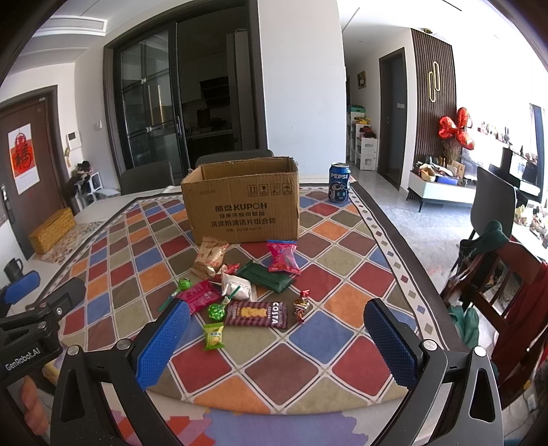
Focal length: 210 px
Prompt: Not the pixel distance, the real one: how far is the pink bag near (283, 257) from the magenta wrapper near (199, 295) in cm? Tell me briefly.
Response: About 15.6cm.

Prompt: Give the range difference of the open cardboard box near (241, 202) relative to the brown Costa pack near (256, 314). [cm] Tell me briefly.
Response: That's about 10.9cm.

Prompt: I want to know how far the spot at (380, 147) is from the Pepsi can near (339, 182). [cm] Tell me briefly.
Response: The distance is about 326.0cm.

